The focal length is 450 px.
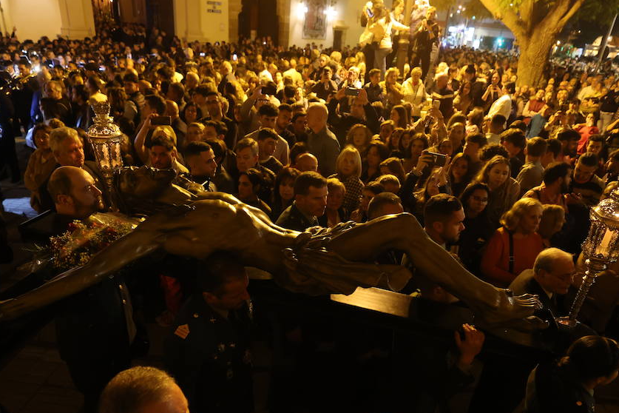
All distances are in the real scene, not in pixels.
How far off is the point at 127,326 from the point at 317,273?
1476 mm

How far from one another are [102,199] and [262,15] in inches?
1141

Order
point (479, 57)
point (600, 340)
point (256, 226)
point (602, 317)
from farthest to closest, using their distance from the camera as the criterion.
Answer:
point (479, 57) → point (602, 317) → point (256, 226) → point (600, 340)

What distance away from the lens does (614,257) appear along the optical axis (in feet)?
8.38

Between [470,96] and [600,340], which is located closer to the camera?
[600,340]

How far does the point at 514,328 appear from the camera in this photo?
2344mm

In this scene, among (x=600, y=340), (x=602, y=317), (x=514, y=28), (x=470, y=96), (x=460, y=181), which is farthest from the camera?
(x=514, y=28)

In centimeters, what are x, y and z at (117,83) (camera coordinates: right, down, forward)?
(-399, -251, 974)

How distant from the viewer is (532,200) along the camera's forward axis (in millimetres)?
3565

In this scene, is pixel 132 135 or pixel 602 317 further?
pixel 132 135

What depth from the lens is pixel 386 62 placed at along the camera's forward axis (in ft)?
53.6

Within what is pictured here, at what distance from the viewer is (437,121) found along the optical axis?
7961 mm

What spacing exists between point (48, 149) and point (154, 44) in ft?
67.7

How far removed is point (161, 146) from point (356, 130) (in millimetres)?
2796

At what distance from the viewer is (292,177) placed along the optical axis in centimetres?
454

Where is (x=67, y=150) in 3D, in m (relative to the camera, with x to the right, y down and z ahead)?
(-2.22, -0.49, 4.23)

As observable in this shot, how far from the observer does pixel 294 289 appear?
8.17ft

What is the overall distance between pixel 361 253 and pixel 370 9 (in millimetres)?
14426

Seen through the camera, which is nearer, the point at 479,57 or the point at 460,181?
the point at 460,181

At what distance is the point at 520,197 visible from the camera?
18.4ft

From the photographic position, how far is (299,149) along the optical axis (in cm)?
572

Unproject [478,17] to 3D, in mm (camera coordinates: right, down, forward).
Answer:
(10445, -11545, 29596)

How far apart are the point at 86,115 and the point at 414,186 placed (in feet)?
20.0
